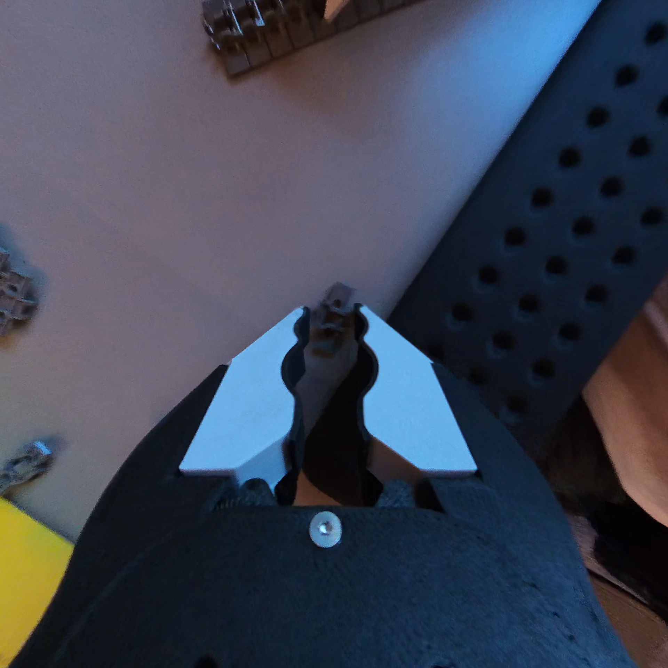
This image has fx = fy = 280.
**Question:** So is point (313, 595) further from the camera than 8 centimeters, would you say? Reply YES or NO.
**Answer:** NO.

**Question:** Which has the lower depth value, point (298, 421) or point (415, 177)? Use a full sentence.
**Answer:** Of point (298, 421) and point (415, 177), nearest the camera position is point (298, 421).

**Question:** depth from camera for point (201, 229)
Give it in cm. Use a full sentence.
**Answer:** Point (201, 229) has a depth from the camera of 15.5 centimeters.

**Question:** Camera-to-point (658, 175) range? Give it in cm. Use a full sentence.
**Answer:** The range from the camera to point (658, 175) is 12.9 centimeters.

